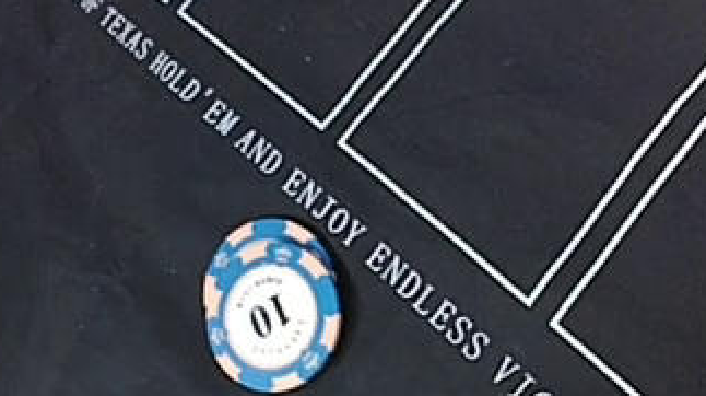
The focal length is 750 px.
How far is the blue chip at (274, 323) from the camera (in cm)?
19.7
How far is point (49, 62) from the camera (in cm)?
23.3
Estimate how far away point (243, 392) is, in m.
0.200
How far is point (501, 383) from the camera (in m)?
0.176
